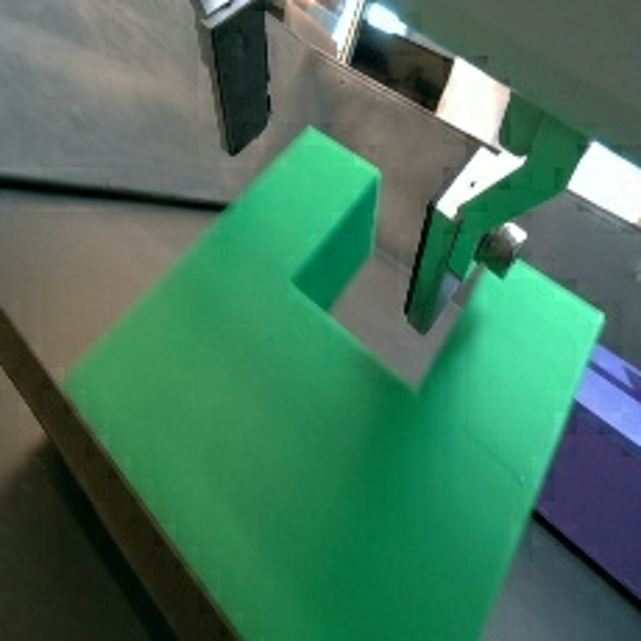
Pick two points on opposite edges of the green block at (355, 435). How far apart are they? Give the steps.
True size: about 10.6 cm
Edge pixels: (141, 298), (516, 539)
Size in the image = sqrt((516 - 141)^2 + (539 - 298)^2) = 446 px
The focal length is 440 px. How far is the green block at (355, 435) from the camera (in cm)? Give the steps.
Distance from the camera = focal length * true size / size in the image = 440 * 10.6 / 446 = 10.5 cm
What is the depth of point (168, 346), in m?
0.117
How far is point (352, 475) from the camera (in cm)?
10.1
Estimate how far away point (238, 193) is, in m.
0.416
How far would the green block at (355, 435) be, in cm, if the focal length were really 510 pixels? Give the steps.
Distance from the camera = focal length * true size / size in the image = 510 * 10.6 / 446 = 12.1 cm
